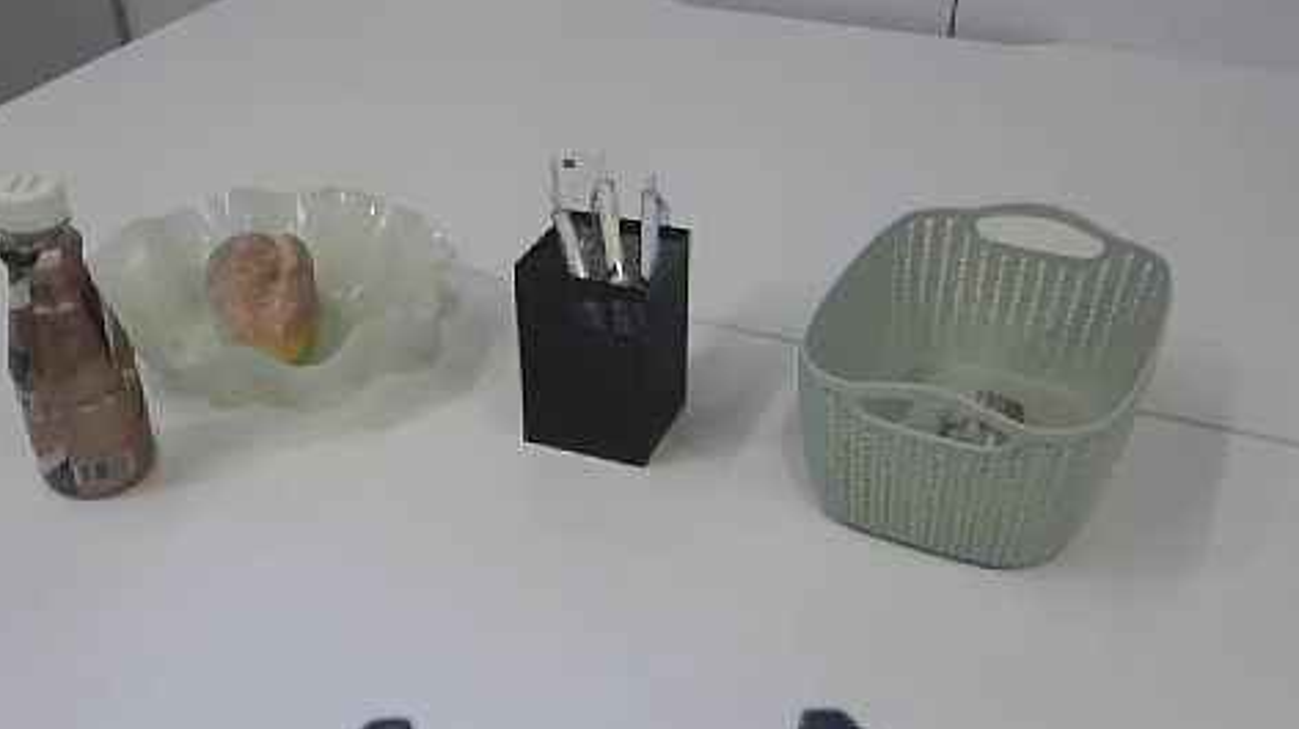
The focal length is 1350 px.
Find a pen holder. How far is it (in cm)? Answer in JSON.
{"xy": [601, 345], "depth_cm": 68.3}
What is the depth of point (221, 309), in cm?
77.4
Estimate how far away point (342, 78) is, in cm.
118.0
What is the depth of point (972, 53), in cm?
121.2
